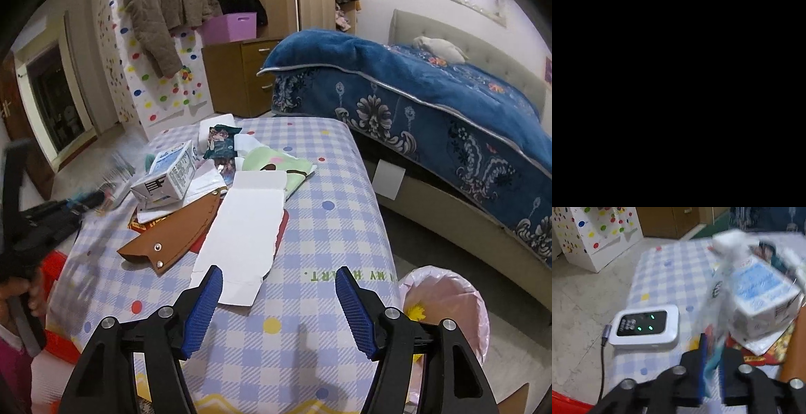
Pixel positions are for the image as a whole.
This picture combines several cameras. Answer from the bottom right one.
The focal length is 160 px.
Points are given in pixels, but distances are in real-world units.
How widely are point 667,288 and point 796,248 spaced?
0.995 feet

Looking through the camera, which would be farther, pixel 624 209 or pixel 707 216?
pixel 707 216

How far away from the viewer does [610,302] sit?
0.99 metres

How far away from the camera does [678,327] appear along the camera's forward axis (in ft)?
0.65

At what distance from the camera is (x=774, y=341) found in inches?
6.13

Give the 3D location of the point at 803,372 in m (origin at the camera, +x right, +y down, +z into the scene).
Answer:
(0.117, 0.065, 0.118)

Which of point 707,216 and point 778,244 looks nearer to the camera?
point 778,244

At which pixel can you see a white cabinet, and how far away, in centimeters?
(599, 224), 108.9 centimeters

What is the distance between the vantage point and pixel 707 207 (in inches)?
52.62

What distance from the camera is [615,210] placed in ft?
3.74

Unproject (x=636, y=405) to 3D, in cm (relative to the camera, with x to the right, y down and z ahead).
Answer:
(-2.2, 4.5, 6.8)

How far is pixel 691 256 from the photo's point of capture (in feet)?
1.06

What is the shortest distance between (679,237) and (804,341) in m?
1.39

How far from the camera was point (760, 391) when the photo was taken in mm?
59

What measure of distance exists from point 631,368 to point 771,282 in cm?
19.3

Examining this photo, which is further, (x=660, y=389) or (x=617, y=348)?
(x=617, y=348)

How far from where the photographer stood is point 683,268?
0.991 ft

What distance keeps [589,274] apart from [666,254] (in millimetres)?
1271
